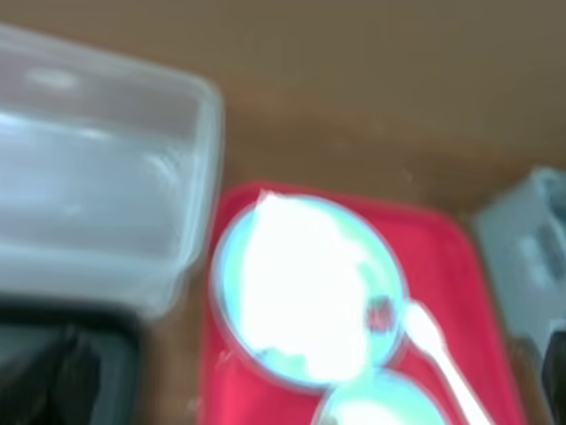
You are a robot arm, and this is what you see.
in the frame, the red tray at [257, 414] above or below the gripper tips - Below.
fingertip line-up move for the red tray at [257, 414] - Left: 5.0 cm, down: 24.6 cm.
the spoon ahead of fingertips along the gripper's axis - 28.0 cm.
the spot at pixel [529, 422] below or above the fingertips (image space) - Below.
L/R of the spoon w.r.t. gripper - Right.
